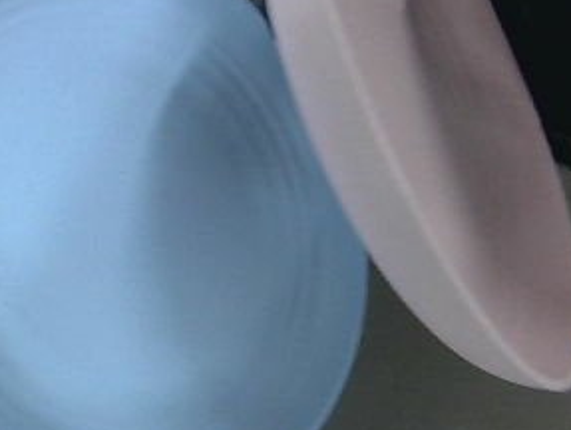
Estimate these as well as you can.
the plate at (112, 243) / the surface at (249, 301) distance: 2 inches
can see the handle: no
